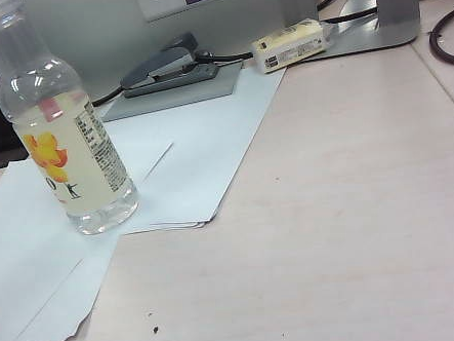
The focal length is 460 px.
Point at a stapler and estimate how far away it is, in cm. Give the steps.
Position in the image: (174, 68)
Edges: (162, 48), (173, 88)
Span in pixels = √((173 - 162)² + (88 - 48)²) = 41 px
True span ≈ 5.2 cm
Distance from the camera = focal length · true span / span in pixels = 460 · 5.2 / 41 = 58.3 cm
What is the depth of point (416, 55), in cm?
46.5
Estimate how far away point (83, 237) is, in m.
0.41
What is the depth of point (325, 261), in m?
0.29
